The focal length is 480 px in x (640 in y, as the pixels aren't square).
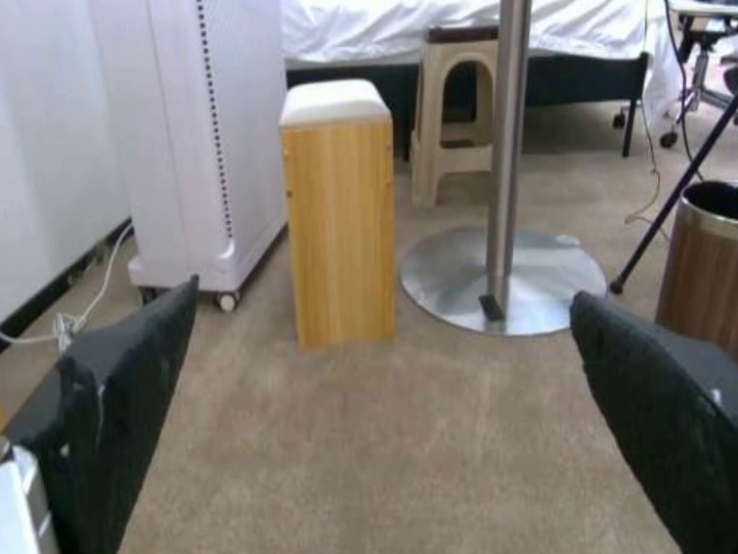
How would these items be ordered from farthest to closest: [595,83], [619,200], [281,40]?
[595,83]
[619,200]
[281,40]

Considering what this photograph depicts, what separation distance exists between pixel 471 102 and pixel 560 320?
107.3 cm

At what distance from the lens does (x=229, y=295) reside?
1.285 metres

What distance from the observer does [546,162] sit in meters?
2.193

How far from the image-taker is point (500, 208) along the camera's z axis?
4.303 ft

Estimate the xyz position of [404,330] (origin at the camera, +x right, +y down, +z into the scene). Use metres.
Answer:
(0.087, 0.100, 1.196)

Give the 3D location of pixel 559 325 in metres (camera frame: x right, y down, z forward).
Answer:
(0.454, 0.088, 1.162)

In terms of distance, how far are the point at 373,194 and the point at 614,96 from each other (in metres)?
1.637

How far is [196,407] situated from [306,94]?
0.596 metres

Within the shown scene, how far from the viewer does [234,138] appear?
124.9 cm

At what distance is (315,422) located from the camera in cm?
95.7

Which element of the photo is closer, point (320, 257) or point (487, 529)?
point (487, 529)

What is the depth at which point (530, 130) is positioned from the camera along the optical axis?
2.623 metres

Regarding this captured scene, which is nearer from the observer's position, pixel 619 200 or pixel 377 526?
pixel 377 526

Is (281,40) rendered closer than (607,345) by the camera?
No

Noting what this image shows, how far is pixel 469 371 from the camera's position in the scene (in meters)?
1.063

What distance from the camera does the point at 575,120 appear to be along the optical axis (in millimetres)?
2731

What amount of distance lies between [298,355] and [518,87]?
73.8cm

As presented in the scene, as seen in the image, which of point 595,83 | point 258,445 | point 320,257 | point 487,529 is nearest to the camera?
point 487,529

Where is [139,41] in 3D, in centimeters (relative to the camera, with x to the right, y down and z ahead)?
(-53.6, -41.1, 111.4)

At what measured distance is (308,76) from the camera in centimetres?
238.9

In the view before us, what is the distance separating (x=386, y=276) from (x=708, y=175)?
5.045 feet

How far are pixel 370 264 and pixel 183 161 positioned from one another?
0.510 metres
